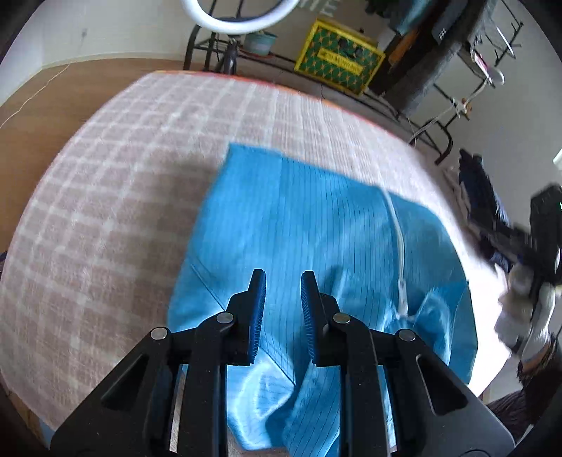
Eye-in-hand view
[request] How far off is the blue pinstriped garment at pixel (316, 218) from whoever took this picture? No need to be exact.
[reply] roughly 18 cm
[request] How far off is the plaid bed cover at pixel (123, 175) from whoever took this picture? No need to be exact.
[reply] roughly 20 cm
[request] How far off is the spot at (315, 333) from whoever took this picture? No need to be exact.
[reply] roughly 7 cm
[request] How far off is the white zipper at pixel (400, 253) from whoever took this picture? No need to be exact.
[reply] roughly 18 cm
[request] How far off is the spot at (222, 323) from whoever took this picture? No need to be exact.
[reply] roughly 7 cm
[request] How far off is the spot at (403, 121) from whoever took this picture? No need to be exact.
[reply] roughly 105 cm
